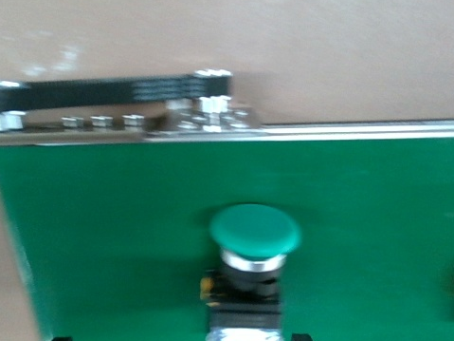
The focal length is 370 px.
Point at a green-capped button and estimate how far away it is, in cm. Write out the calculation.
Pixel: (256, 231)
Opposite edges: (210, 231), (299, 231)
Size in pixels = 299 - 210 = 89 px
True size ~ 4.4 cm
Distance from the camera = focal length * true size / size in pixels = 370 * 4.4 / 89 = 18.3 cm
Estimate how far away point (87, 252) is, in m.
0.192
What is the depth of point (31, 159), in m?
0.172
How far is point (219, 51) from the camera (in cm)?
21.6
